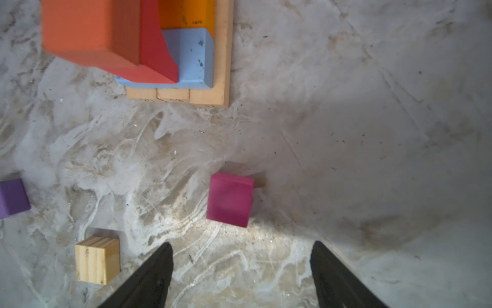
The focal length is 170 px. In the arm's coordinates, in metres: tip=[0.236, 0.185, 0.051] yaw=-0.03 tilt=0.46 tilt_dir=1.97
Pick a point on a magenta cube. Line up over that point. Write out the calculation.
Magenta cube: at (230, 198)
Spot straight below the gripper: (250, 220)
Error right in the image ≈ -0.012 m
Error up in the image ≈ 0.021 m
Image right, in the arm's axes = (cos(yaw), sin(yaw)) = (cos(-0.03), sin(-0.03)) = (1.000, -0.030)
Image up, in the arm's axes = (-sin(yaw), cos(yaw)) = (0.030, 1.000)
Move = error right × image right + error up × image up = -0.012 × (1.000, -0.030) + 0.021 × (0.030, 1.000) = (-0.011, 0.021) m
Target = tip + move = (0.236, 0.185) + (-0.011, 0.021) = (0.225, 0.206) m
Length of the move = √((-0.011)² + 0.021²) = 0.024 m
Lined up already (within 0.02 m)? 0.024 ≥ 0.02, so no
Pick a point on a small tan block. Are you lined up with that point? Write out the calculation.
Small tan block: at (96, 260)
Spot straight below the gripper: (250, 220)
Error right in the image ≈ -0.125 m
Error up in the image ≈ -0.034 m
Image right, in the arm's axes = (cos(yaw), sin(yaw)) = (cos(-0.03), sin(-0.03)) = (1.000, -0.030)
Image up, in the arm's axes = (-sin(yaw), cos(yaw)) = (0.030, 1.000)
Move = error right × image right + error up × image up = -0.125 × (1.000, -0.030) + (-0.034) × (0.030, 1.000) = (-0.126, -0.030) m
Target = tip + move = (0.236, 0.185) + (-0.126, -0.030) = (0.110, 0.155) m
Length of the move = √((-0.126)² + (-0.030)²) = 0.130 m
Lined up (within 0.02 m)? 0.130 ≥ 0.02, so no
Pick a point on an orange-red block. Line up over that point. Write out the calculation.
Orange-red block: at (88, 29)
Spot straight below the gripper: (250, 220)
Error right in the image ≈ -0.044 m
Error up in the image ≈ 0.091 m
Image right, in the arm's axes = (cos(yaw), sin(yaw)) = (cos(-0.03), sin(-0.03)) = (1.000, -0.030)
Image up, in the arm's axes = (-sin(yaw), cos(yaw)) = (0.030, 1.000)
Move = error right × image right + error up × image up = -0.044 × (1.000, -0.030) + 0.091 × (0.030, 1.000) = (-0.041, 0.092) m
Target = tip + move = (0.236, 0.185) + (-0.041, 0.092) = (0.195, 0.277) m
Length of the move = √((-0.041)² + 0.092²) = 0.101 m
Lined up already (within 0.02 m)? 0.101 ≥ 0.02, so no
